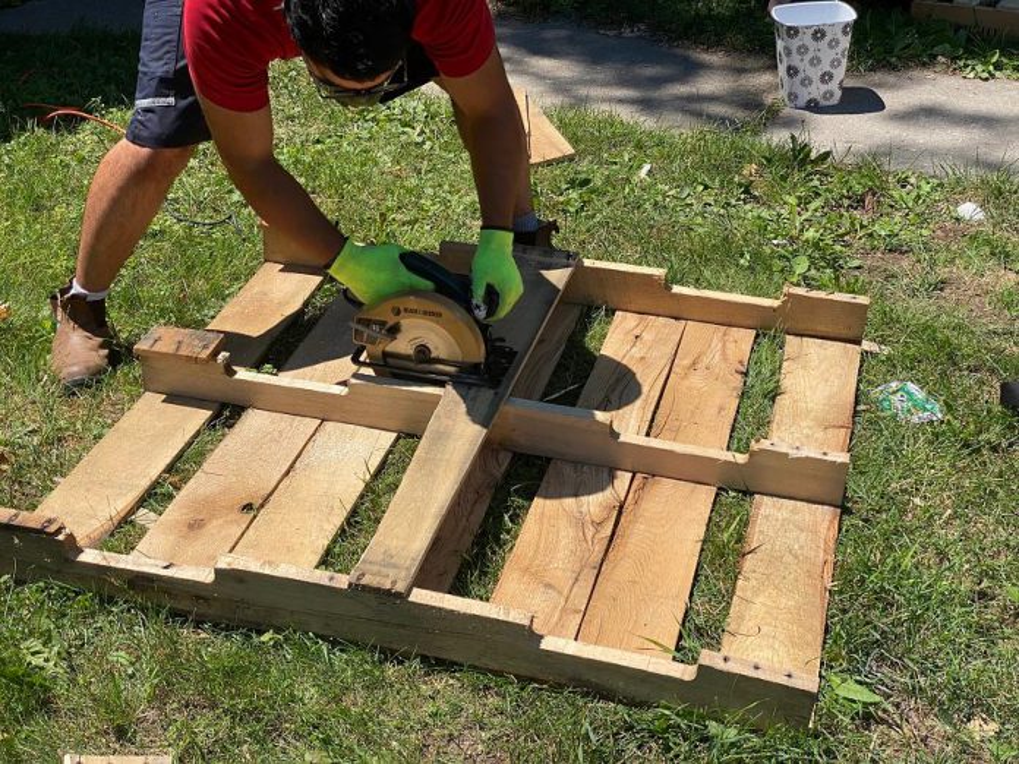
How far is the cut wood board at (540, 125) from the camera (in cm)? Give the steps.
Edge pixels: (519, 87), (537, 165)
Actual span ≈ 33.8 cm
Span in pixels = √((537 − 519)² + (165 − 87)²) = 80 px
Focal length ≈ 1230 px
Depth = focal length × actual span / span in pixels = 1230 × 33.8 / 80 = 519.7 cm
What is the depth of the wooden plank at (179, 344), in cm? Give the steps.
Edge pixels: (136, 343), (222, 346)
Actual span ≈ 25.1 cm
Span in pixels = √((222 − 136)² + (346 − 343)²) = 86 px
Depth = focal length × actual span / span in pixels = 1230 × 25.1 / 86 = 359.0 cm
